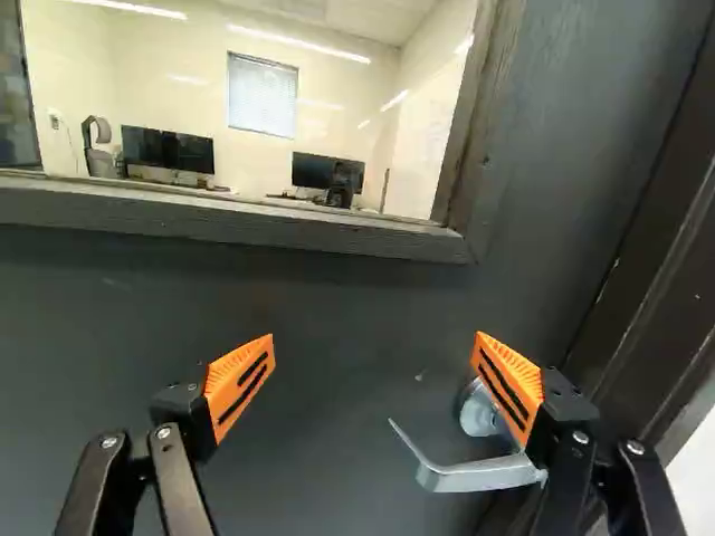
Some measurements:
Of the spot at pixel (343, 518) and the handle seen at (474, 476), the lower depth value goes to the handle seen at (474, 476).
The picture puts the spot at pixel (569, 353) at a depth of 26.4 cm.
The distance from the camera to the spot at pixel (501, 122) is 16.6 cm.
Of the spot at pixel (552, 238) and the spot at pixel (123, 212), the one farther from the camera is the spot at pixel (552, 238).
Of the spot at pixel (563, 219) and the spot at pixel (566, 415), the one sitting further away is the spot at pixel (563, 219).
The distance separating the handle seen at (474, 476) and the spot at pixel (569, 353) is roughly 15.9 cm.
